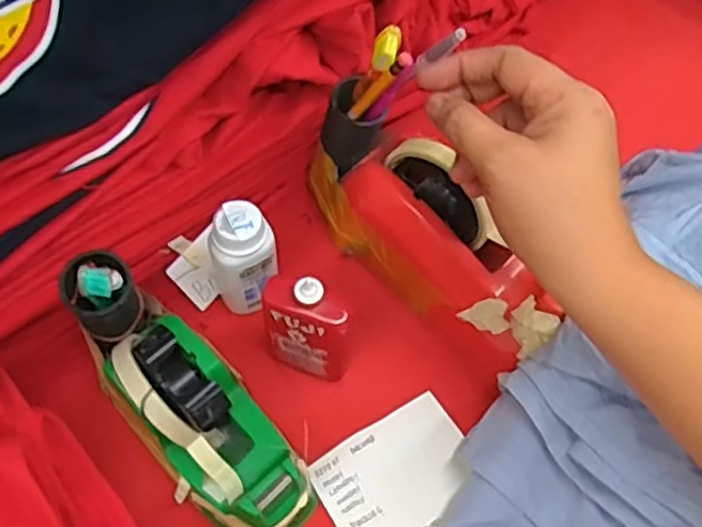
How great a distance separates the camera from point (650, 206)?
0.487 m

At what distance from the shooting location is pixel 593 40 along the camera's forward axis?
712mm

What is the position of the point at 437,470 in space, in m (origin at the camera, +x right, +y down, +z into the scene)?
(0.058, 0.140, 0.470)

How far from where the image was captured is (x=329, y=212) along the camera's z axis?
1.767 ft

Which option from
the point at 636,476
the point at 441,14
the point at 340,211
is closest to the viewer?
the point at 636,476

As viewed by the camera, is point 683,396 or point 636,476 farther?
point 636,476

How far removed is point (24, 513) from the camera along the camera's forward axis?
387 millimetres

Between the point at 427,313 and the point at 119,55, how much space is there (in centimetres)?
28.0

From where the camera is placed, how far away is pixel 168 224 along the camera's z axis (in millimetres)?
497

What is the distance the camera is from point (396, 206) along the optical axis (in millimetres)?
476

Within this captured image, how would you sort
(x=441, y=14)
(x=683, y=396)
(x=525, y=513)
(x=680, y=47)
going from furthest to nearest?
(x=680, y=47), (x=441, y=14), (x=525, y=513), (x=683, y=396)

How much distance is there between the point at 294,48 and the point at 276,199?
0.133 metres

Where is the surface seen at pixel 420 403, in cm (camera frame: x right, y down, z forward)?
(4.8, 9.8, 48.8)

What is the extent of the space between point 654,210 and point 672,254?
0.048 m

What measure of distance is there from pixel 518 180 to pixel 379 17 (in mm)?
230

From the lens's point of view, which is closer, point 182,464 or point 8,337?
point 182,464

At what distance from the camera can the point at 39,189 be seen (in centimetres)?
44.0

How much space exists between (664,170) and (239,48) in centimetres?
32.4

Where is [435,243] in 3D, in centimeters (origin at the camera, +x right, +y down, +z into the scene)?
(5.7, -1.3, 47.3)

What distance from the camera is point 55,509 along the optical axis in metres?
0.400

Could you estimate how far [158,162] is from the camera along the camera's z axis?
0.471m

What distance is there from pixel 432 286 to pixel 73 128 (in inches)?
10.35

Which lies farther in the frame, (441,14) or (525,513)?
(441,14)
